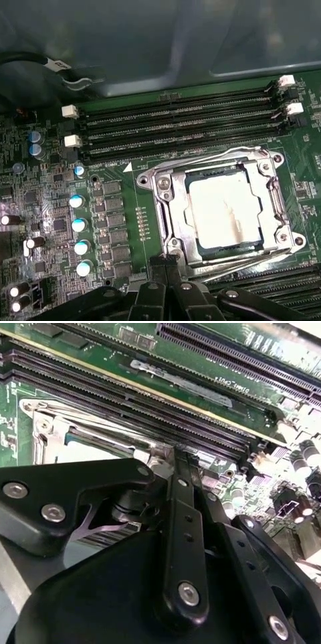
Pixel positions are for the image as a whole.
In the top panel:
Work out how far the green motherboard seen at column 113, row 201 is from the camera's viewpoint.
Approximately 16.7 centimeters.
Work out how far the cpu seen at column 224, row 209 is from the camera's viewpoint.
Approximately 17.0 centimeters.
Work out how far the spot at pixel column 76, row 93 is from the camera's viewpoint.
Approximately 17.8 centimeters.
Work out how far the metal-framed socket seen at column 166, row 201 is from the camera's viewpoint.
Approximately 17.3 centimeters.
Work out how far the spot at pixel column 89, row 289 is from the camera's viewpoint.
Approximately 16.1 centimeters.
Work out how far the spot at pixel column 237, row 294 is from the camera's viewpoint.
Approximately 10.5 centimeters.
